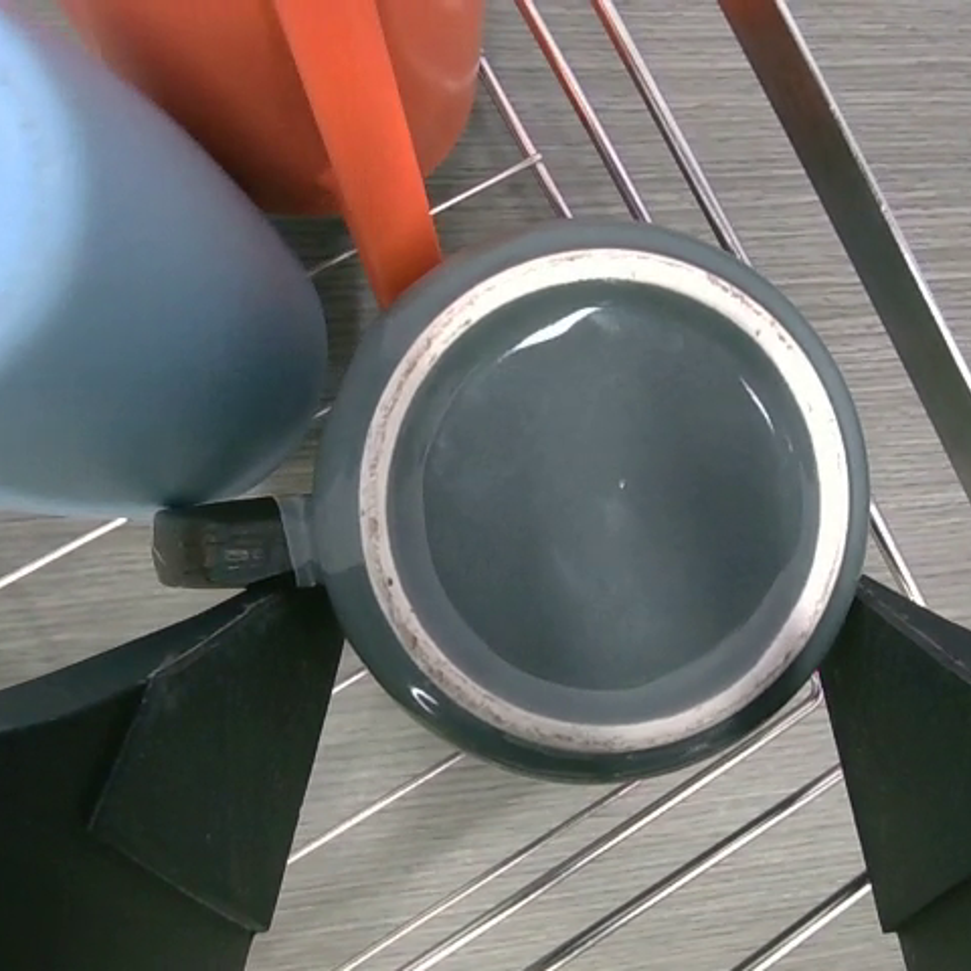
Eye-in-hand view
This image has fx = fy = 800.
(1) To get the light blue cup more centred, should the arm rotate the camera a bit right?
[A] no
[B] yes
Solution: [A]
(2) Looking at a see-through print of this image from the printed side, is the mug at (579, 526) to the left or right of the light blue cup?
[A] right
[B] left
Solution: [A]
(3) If the picture were mirrored top-to-bottom, would the mug then sit nearer the bottom edge than the light blue cup?
[A] yes
[B] no
Solution: [B]
